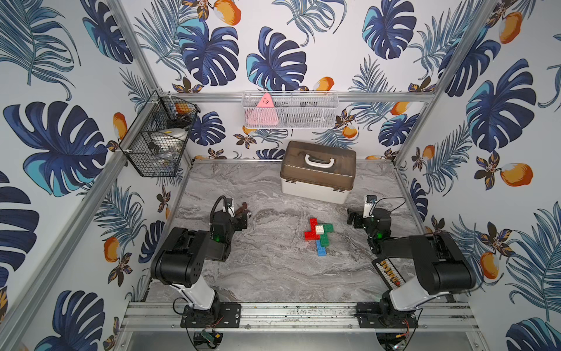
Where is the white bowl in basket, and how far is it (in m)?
(166, 138), 0.812 m
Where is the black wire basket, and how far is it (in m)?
(155, 144), 0.834 m
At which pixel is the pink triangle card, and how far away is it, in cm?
(262, 115), 89.0 cm
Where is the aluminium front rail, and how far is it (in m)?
(138, 317), 0.775 m
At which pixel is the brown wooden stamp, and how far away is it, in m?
(243, 209), 1.006 m
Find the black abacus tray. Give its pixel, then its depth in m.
(385, 267), 0.850 m
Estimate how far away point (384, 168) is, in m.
1.21
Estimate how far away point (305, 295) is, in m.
0.81
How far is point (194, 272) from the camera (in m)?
0.48
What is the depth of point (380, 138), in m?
1.16
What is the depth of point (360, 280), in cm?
84.6
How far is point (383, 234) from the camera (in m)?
0.75
